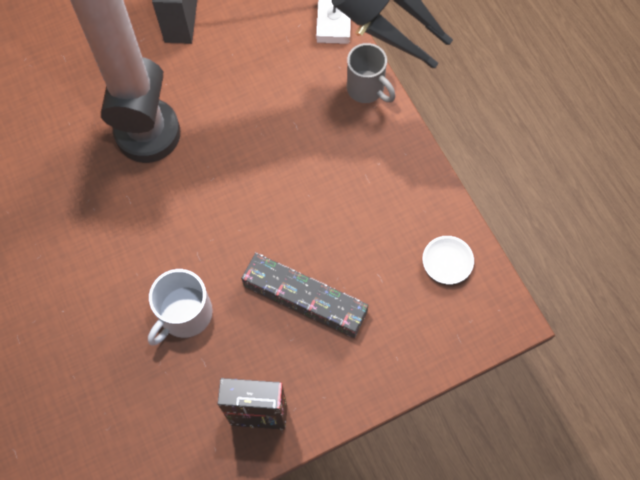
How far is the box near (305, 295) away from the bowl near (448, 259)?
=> about 0.25 m
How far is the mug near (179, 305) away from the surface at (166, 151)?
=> about 0.27 m
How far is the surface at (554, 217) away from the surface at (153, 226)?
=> about 1.15 m
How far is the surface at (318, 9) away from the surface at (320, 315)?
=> about 0.58 m
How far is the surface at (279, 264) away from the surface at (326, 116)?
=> about 0.30 m
